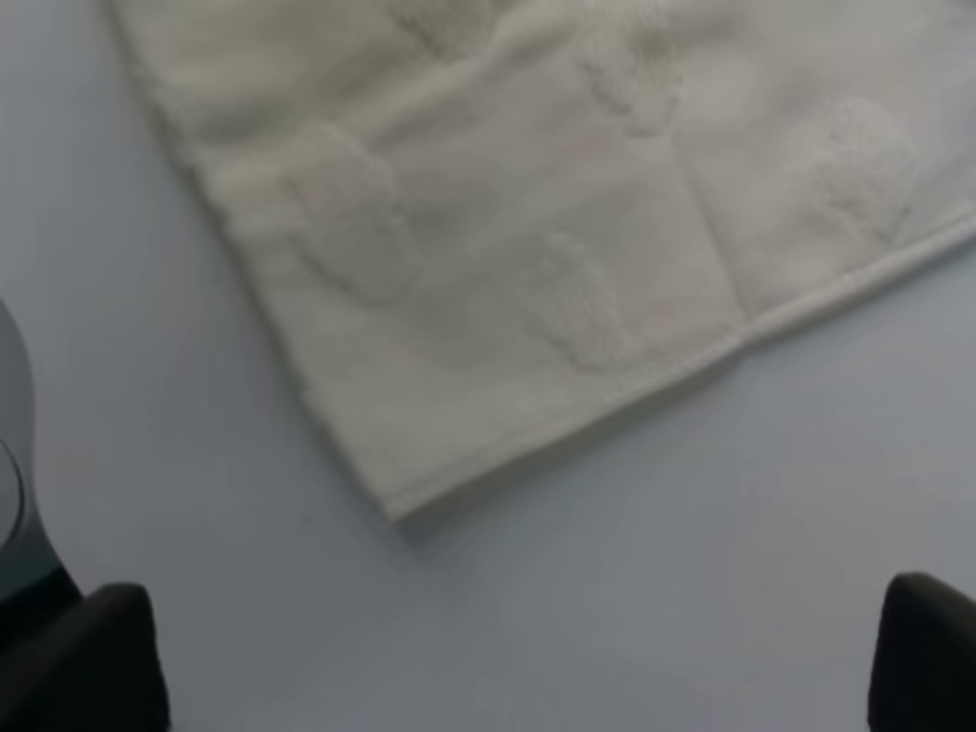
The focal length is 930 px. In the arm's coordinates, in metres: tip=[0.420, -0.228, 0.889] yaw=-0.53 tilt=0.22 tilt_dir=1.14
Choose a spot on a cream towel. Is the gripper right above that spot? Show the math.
Cream towel: pixel (536, 231)
Where the gripper would land: (493, 384)
Error right in the image ≈ 0.011 m
Error up in the image ≈ 0.042 m
Image right, in the arm's axes = (cos(yaw), sin(yaw)) = (cos(-0.53), sin(-0.53)) = (0.863, -0.506)
Image up, in the arm's axes = (-sin(yaw), cos(yaw)) = (0.506, 0.863)
Move = error right × image right + error up × image up = 0.011 × (0.863, -0.506) + 0.042 × (0.506, 0.863) = (0.031, 0.031) m
Target = tip + move = (0.420, -0.228) + (0.031, 0.031) = (0.451, -0.197) m
Length of the move = √(0.031² + 0.031²) = 0.044 m
Lined up (within 0.02 m)? 0.044 ≥ 0.02, so no
